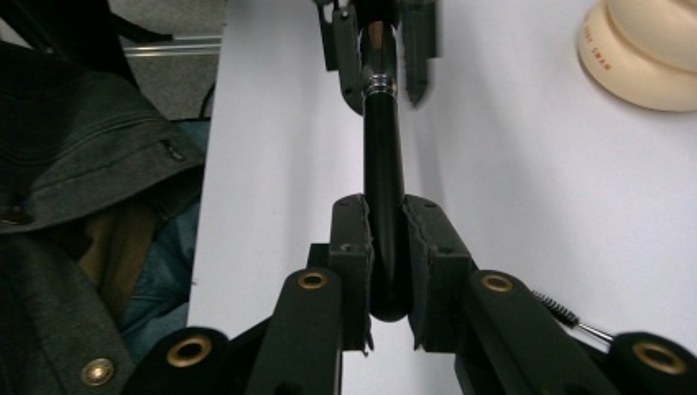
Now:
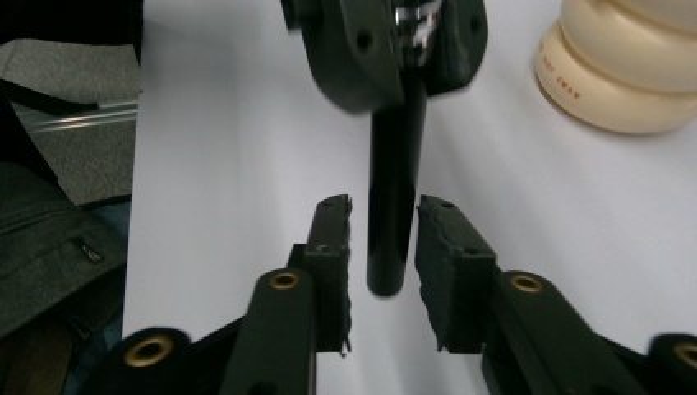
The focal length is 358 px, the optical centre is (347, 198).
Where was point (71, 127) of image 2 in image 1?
[149, 55]
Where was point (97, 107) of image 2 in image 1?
[172, 39]
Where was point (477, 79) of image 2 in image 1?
[520, 44]
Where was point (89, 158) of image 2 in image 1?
[162, 86]
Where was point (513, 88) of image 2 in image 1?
[553, 55]
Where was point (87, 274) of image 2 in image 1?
[173, 168]
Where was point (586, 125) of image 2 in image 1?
[613, 98]
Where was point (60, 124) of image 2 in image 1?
[140, 51]
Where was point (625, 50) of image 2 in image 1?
[657, 26]
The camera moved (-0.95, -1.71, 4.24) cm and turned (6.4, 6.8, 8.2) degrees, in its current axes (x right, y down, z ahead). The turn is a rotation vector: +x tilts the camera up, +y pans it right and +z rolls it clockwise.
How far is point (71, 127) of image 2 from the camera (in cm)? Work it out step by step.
Same point in image 1: (149, 55)
Lens distortion: small
Corrected for the turn = (149, 55) rotated by (-6.4, -6.8, -8.2) degrees = (81, 124)
Shift in x = 81 − 71 = 10 px
Pixels from centre = 81 − 347 = -266 px
Depth = (focal length × move right − pixels from centre × move ahead) / shift = (358 × (-0.95) − (-266) × 4.24) / 10 = (-340.1 − (-1127.84)) / 10 = 787.74 / 10 = 78.8 cm
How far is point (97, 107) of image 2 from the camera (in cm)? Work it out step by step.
Same point in image 1: (172, 39)
Lens distortion: small
Corrected for the turn = (172, 39) rotated by (-6.4, -6.8, -8.2) degrees = (105, 105)
Shift in x = 105 − 97 = 8 px, too small to triangulate
Depth ≈ 81.3 cm
